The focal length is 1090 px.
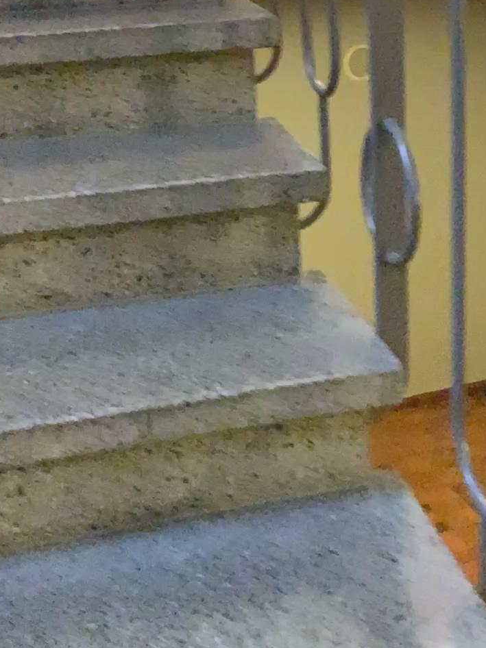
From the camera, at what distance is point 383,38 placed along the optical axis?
3.99ft

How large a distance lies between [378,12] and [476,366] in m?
0.53

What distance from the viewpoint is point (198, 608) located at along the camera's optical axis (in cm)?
115

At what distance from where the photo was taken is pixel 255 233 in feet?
4.98

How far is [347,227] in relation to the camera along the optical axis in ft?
5.07

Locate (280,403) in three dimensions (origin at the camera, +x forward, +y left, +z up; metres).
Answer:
(1.25, -0.04, -0.09)

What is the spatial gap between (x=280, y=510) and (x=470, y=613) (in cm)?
28

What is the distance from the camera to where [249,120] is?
1709 millimetres

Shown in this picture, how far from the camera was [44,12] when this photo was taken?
186 cm

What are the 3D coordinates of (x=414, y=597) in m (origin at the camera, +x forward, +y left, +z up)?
(1.14, -0.17, -0.28)

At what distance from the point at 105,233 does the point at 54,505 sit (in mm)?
384

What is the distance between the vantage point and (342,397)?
1272 mm

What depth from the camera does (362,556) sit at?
121cm

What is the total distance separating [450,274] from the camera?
1.20 metres

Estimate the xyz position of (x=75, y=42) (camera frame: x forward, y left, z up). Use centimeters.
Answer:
(166, 26, 43)
